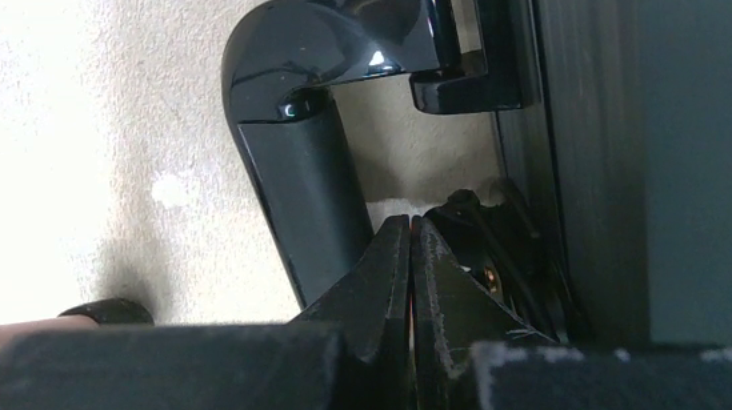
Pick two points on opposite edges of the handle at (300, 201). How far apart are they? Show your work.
True span ≈ 2.4 cm
Endpoints: (265, 215), (357, 181)
Apparent span = √((357 - 265)² + (215 - 181)²) = 98 px
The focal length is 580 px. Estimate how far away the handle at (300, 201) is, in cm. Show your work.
Distance = focal length × true span / apparent span = 580 × 2.4 / 98 = 14.2 cm
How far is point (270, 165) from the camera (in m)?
0.133
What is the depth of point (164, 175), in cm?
14.9
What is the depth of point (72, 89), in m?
0.137
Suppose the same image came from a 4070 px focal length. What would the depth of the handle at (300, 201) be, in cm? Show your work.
Distance = focal length × true span / apparent span = 4070 × 2.4 / 98 = 99.7 cm
